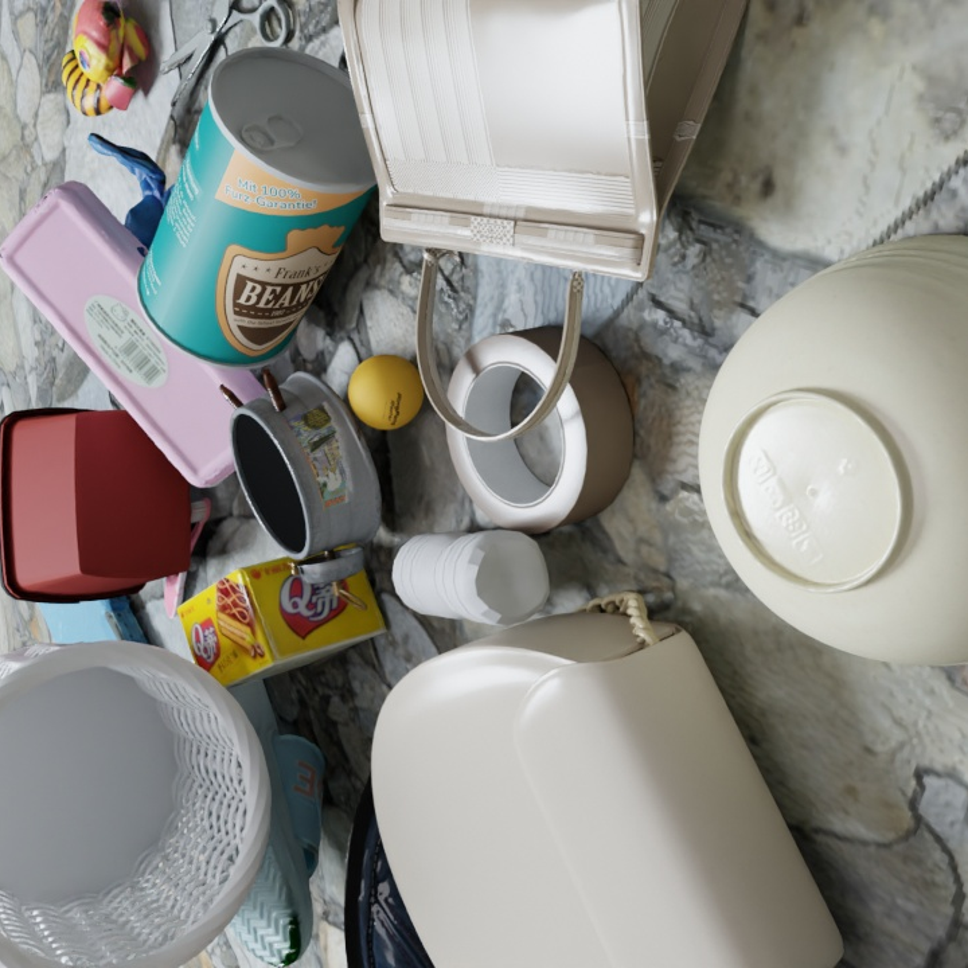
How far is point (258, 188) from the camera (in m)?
0.620
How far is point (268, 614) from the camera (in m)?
0.728
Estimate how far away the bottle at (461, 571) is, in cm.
61.9
